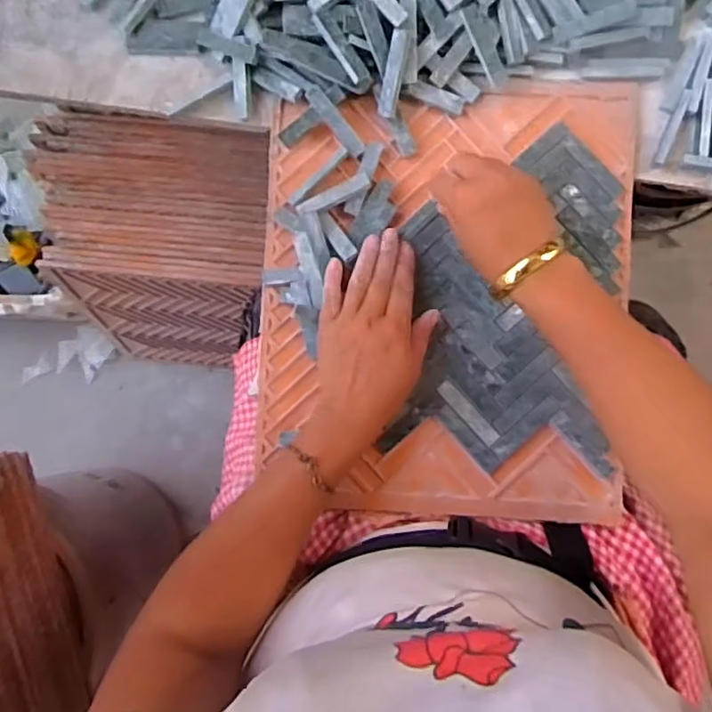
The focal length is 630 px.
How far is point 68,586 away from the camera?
61.1 centimetres

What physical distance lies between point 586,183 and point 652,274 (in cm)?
50.6

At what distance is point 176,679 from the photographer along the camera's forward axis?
0.366m

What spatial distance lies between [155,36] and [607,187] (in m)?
0.393

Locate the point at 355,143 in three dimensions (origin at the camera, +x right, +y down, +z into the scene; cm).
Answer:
(0.0, -17.2, 51.4)

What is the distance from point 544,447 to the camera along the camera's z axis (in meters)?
0.503

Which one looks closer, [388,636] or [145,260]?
[388,636]

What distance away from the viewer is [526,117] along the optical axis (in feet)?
1.693

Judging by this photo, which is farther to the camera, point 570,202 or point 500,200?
point 570,202

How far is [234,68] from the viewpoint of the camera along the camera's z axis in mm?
518

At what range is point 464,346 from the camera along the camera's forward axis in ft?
1.675

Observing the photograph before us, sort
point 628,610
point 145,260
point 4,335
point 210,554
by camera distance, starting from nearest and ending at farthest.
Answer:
point 210,554 < point 628,610 < point 145,260 < point 4,335

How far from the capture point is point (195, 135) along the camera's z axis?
2.256 ft

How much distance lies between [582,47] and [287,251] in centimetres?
28.6

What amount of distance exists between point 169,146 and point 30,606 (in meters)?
0.479

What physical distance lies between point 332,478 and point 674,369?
237 millimetres

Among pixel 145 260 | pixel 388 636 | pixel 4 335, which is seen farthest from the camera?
pixel 4 335

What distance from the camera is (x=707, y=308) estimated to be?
93.1 centimetres

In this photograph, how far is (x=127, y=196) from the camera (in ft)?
2.300

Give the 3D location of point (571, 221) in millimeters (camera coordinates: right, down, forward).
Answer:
(173, -108, 507)

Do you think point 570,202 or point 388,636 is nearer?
point 388,636

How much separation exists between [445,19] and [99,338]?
68.3 centimetres

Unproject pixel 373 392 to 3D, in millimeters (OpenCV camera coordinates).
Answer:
(13, 27, 466)
